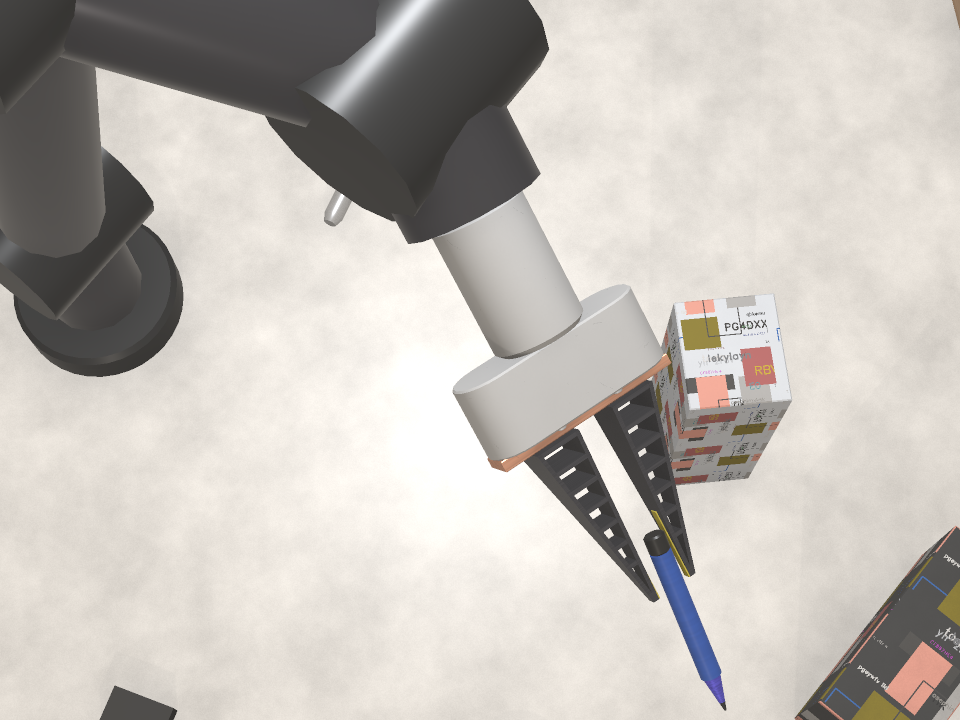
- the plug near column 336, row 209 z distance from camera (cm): 126
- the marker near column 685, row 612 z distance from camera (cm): 82
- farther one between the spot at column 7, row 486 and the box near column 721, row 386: spot at column 7, row 486
